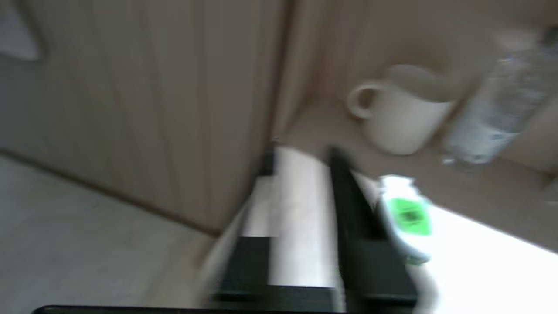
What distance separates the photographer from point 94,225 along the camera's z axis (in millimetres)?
1024

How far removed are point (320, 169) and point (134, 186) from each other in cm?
86.3

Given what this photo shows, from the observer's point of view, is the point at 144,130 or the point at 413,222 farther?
the point at 144,130

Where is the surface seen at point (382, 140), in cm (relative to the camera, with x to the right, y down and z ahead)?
(14.3, -2.8, 39.0)

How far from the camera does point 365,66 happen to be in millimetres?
417

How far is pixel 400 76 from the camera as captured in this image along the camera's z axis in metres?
0.384

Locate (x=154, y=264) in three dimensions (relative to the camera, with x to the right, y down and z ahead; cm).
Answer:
(-42.3, 35.3, 95.6)

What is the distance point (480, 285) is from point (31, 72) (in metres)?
1.067

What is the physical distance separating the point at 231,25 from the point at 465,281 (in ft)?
1.583

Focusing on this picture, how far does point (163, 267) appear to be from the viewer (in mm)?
950

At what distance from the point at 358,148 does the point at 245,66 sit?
0.265 meters

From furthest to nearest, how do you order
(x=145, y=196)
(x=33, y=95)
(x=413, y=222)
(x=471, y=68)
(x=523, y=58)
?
(x=145, y=196) → (x=33, y=95) → (x=471, y=68) → (x=523, y=58) → (x=413, y=222)

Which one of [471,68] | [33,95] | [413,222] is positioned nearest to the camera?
[413,222]

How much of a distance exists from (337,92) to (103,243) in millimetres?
969

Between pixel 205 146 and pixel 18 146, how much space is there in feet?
3.068

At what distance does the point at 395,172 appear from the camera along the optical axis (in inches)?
14.87

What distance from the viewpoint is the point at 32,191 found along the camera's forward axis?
108.6 cm

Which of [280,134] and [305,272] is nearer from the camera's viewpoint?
[305,272]

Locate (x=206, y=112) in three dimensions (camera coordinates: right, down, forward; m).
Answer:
(-0.164, -0.108, 0.634)

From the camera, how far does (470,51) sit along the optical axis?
35.8 cm

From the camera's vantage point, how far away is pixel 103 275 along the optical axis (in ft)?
2.999

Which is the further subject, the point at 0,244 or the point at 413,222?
the point at 0,244

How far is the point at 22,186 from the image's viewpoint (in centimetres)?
109.5
